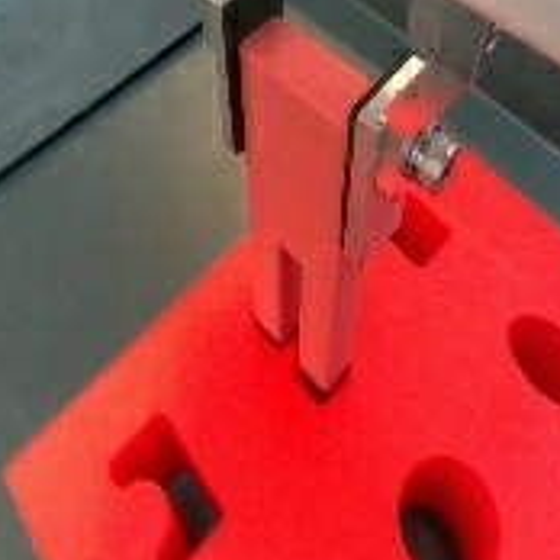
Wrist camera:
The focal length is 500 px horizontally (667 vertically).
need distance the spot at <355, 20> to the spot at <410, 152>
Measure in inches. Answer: 11.8
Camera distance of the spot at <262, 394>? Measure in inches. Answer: 7.8
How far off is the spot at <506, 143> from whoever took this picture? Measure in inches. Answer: 12.7
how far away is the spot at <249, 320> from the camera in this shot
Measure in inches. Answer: 8.4
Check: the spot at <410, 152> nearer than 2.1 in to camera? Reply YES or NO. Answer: NO.
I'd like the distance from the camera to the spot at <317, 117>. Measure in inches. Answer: 4.6
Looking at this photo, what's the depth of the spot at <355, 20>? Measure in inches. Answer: 14.8
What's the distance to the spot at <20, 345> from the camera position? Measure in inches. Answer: 10.5
